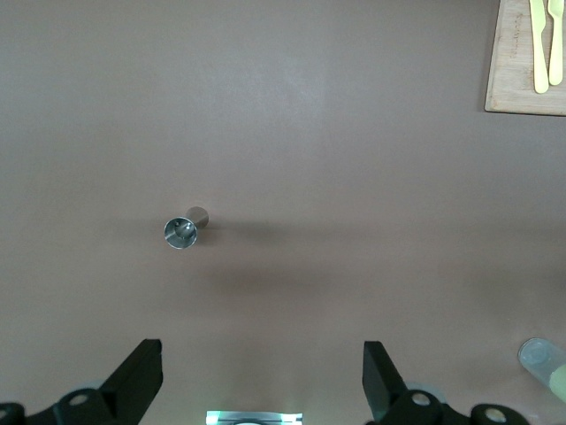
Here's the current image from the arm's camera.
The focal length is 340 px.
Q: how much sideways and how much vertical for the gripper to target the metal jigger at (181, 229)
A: left: 14.7 centimetres, up: 1.1 centimetres
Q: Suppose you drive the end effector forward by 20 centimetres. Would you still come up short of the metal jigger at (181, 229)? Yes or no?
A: yes
